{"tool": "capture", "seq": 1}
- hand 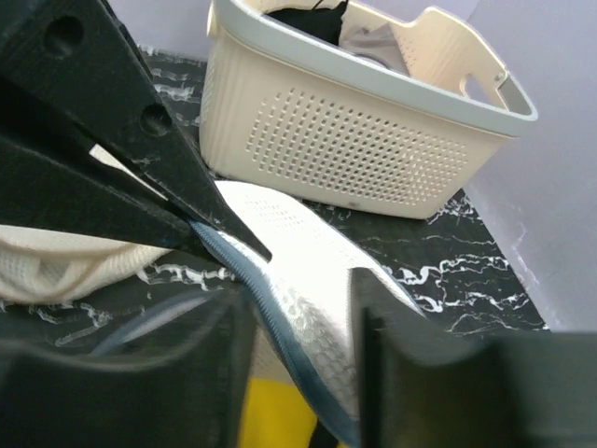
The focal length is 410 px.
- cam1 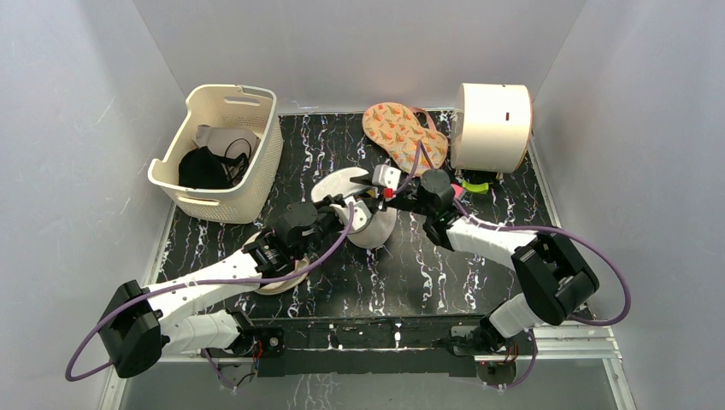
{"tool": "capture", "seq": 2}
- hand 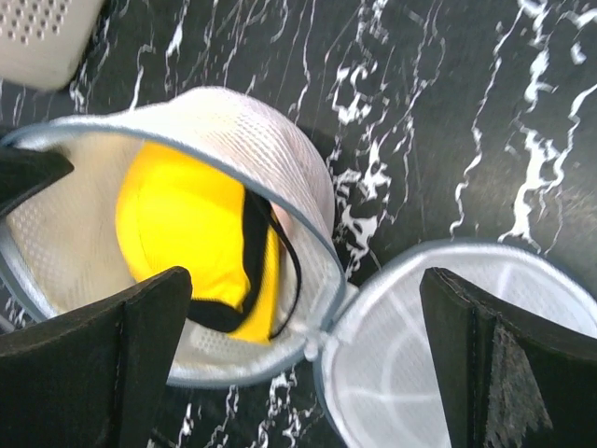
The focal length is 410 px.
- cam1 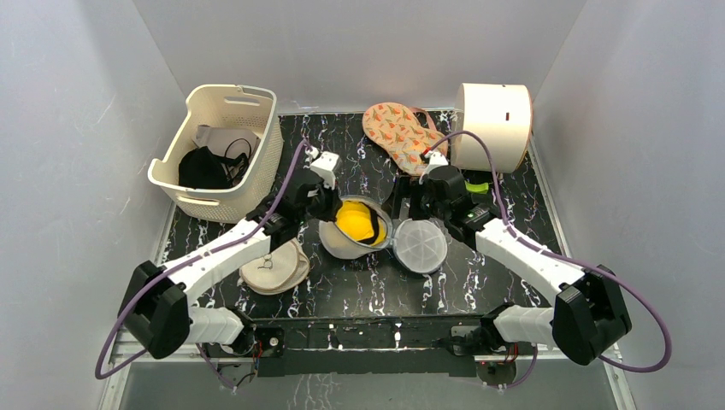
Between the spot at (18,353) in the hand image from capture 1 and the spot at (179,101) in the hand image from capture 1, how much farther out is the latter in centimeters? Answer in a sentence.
My estimate is 50.8 cm.
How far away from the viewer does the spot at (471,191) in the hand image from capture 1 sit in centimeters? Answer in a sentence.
The spot at (471,191) in the hand image from capture 1 sits about 66.1 cm away.
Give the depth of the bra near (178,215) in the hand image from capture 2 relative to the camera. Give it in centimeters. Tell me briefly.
Estimated at 22.7 cm.
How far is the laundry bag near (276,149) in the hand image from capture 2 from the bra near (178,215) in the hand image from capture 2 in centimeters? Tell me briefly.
Around 6.7 cm.
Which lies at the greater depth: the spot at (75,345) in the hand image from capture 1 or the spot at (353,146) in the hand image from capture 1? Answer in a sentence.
The spot at (353,146) in the hand image from capture 1 is more distant.
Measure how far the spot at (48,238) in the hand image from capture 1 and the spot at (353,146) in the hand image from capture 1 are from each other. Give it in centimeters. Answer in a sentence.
It comes to 28.5 cm.
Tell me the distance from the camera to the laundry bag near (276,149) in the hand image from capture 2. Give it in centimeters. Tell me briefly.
Somewhere near 20.6 cm.
